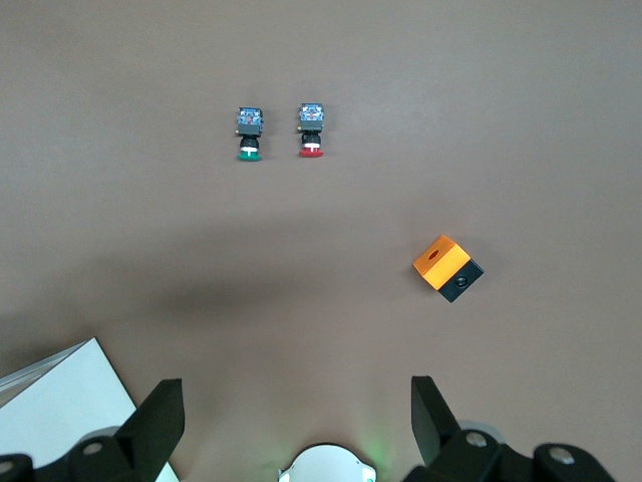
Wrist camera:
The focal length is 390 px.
Q: What's the distance from my viewpoint to the spot at (x=439, y=374)? Roughly is fine.
A: That's 72 cm.
Q: Work out how far the spot at (x=488, y=130) is from the spot at (x=439, y=374). Roughly is fine.
A: Best guess: 44 cm.
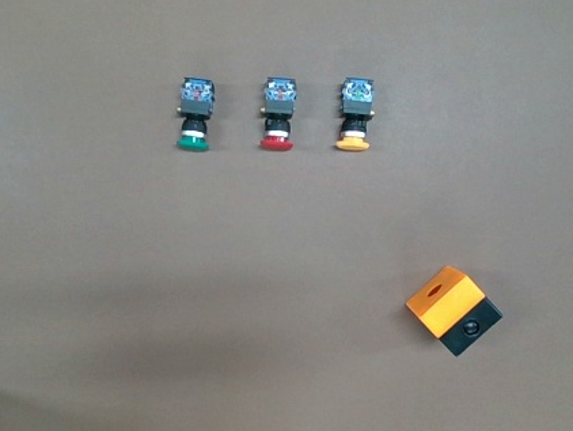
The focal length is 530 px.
Q: What's the distance from my viewpoint to the spot at (x=560, y=375)? Roughly is fine.
A: That's 67 cm.
Q: Work out how far the spot at (x=367, y=241) is from the spot at (x=156, y=222). Roughly is fine.
A: Best guess: 26 cm.
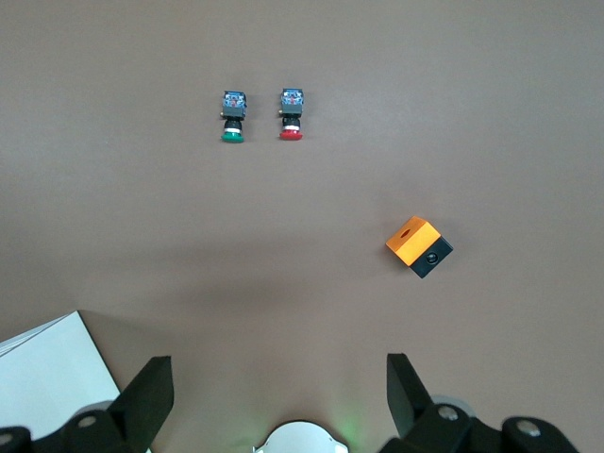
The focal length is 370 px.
Q: What's the distance from my viewpoint to the spot at (x=176, y=122)? Roughly is fine.
A: That's 63 cm.
Q: Work out how far the spot at (x=176, y=122) is from the spot at (x=530, y=391). Roughly is fine.
A: Best guess: 84 cm.
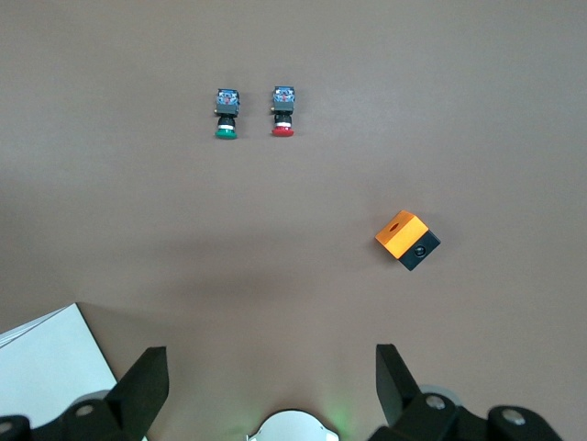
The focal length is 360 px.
Q: What's the distance from my viewpoint to the spot at (x=222, y=209)? Roughly is fine.
A: That's 66 cm.
Q: Work out how far the spot at (x=326, y=75) is from the spot at (x=556, y=280). Roughly is fine.
A: Best guess: 58 cm.
